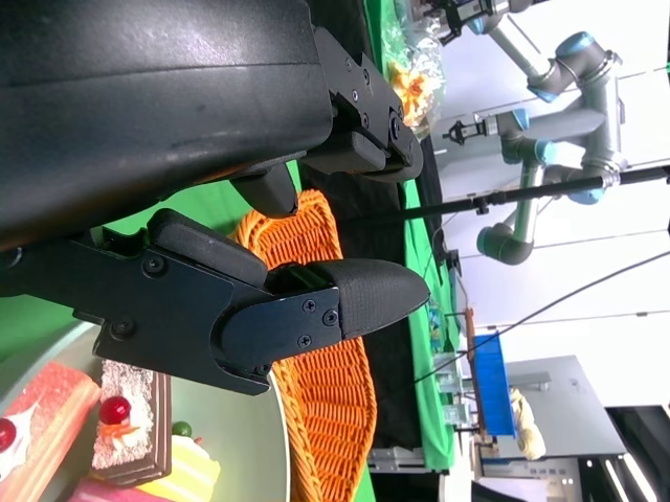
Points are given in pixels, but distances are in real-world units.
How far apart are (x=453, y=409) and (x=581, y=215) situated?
133.9 cm

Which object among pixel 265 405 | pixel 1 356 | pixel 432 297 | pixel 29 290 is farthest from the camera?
pixel 432 297

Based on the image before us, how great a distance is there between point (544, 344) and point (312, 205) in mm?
1954

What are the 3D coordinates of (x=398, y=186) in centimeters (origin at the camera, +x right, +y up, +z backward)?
(12.4, 14.4, -90.8)

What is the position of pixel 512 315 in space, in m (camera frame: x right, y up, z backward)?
(0.871, -0.323, -2.087)

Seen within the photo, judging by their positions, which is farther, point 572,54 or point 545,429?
point 572,54

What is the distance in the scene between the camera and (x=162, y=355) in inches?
2.82

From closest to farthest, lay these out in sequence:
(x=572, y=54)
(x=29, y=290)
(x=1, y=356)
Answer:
(x=29, y=290), (x=1, y=356), (x=572, y=54)

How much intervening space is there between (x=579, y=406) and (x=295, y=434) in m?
1.359

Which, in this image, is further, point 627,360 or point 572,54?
point 627,360

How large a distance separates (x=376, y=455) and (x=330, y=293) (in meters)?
1.126

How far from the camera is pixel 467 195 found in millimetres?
1988

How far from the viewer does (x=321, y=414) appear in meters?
0.470

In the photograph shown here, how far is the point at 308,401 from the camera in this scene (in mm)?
474

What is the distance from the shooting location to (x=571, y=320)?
1926 mm

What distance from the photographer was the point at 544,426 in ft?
4.217

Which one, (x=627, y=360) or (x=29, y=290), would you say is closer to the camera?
(x=29, y=290)

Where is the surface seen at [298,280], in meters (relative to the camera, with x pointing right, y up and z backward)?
(-0.009, -0.006, -0.088)

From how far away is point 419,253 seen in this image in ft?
3.296

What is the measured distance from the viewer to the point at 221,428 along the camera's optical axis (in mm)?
274

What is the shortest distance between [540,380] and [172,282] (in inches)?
64.18

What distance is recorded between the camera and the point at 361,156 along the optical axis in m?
0.117
